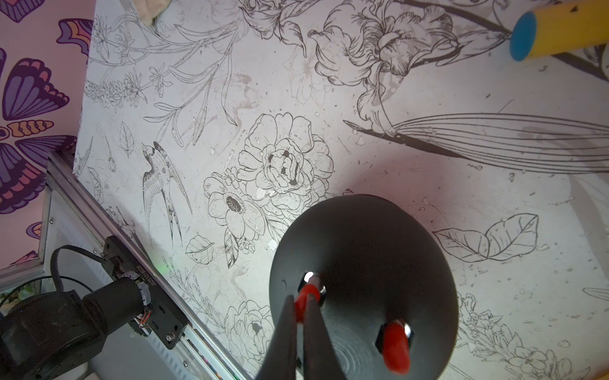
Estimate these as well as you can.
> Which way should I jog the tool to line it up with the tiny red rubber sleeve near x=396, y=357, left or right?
right
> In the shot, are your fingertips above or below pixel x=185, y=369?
above
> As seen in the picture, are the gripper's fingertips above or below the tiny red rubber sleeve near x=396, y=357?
above
